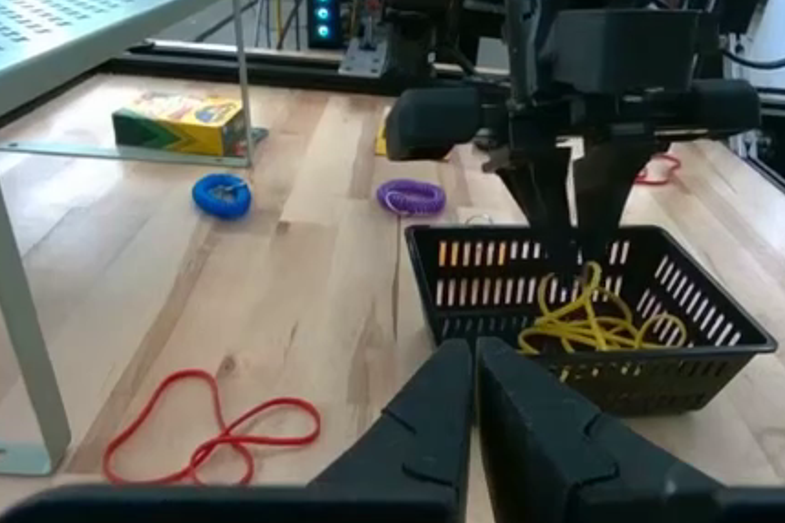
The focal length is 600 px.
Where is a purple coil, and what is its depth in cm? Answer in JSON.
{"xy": [412, 198], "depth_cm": 47.6}
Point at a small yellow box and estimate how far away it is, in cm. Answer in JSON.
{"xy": [182, 123], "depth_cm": 51.3}
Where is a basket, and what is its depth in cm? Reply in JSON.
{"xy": [478, 262], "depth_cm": 34.1}
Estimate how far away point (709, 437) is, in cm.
28.6
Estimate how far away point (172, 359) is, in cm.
30.1
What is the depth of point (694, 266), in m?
0.317
